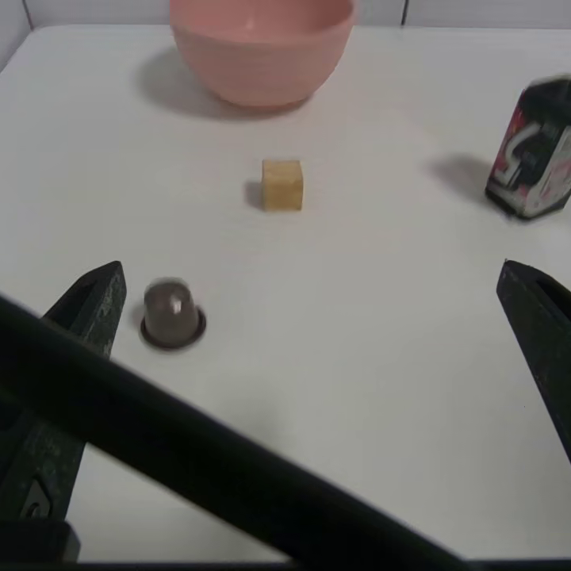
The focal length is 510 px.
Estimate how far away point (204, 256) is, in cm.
31.3
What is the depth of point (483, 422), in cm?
24.0
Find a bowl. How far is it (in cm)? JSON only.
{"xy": [262, 46], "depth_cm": 35.0}
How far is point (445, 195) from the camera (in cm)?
35.3
